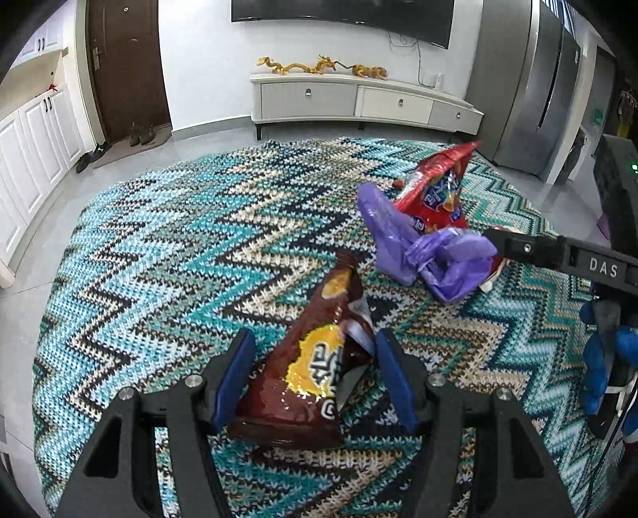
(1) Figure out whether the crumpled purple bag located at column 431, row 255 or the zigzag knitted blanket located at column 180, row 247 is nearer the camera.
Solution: crumpled purple bag
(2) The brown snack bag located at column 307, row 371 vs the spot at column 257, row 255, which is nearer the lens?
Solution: brown snack bag located at column 307, row 371
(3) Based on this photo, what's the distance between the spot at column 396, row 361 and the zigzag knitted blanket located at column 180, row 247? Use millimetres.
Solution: 161
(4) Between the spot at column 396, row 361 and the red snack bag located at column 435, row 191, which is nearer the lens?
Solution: spot at column 396, row 361
